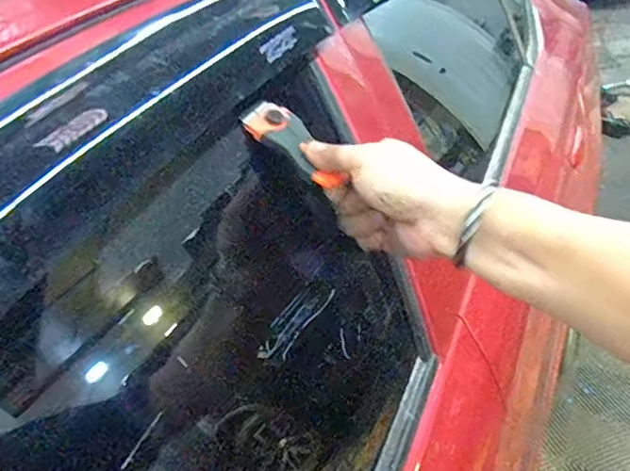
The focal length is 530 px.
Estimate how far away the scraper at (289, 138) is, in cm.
42.8
